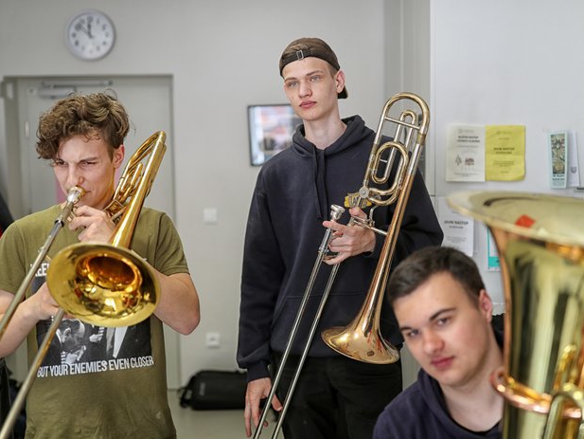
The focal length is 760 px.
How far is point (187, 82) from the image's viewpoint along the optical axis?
504cm

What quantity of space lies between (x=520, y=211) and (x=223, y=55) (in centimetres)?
418

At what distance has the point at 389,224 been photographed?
7.17 ft

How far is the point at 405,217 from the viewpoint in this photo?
7.08ft

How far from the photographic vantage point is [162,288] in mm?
1671

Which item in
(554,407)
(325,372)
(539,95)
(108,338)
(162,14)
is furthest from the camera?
(162,14)

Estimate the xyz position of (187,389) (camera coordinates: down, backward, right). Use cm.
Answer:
(109, -487, -67)

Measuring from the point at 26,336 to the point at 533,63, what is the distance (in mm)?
2000

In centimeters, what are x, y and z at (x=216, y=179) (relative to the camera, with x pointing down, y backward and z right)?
(-27, -510, -51)

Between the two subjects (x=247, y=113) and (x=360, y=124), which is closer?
(x=360, y=124)

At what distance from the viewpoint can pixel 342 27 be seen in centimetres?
498

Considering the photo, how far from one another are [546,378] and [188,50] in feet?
14.0

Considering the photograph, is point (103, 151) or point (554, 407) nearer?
point (554, 407)

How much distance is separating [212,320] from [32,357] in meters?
3.41

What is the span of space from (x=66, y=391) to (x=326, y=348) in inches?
28.7

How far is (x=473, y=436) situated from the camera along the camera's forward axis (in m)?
1.49

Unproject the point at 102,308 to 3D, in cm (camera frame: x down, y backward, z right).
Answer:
(18, -153, -38)

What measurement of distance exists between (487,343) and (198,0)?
4044 mm

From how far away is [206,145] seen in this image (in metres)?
5.08

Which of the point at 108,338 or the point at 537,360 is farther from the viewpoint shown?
the point at 108,338

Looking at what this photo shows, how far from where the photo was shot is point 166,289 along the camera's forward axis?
1.69m

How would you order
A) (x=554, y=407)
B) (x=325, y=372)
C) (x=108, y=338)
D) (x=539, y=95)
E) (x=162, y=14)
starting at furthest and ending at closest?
(x=162, y=14) → (x=539, y=95) → (x=325, y=372) → (x=108, y=338) → (x=554, y=407)

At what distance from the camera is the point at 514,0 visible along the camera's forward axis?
2741mm
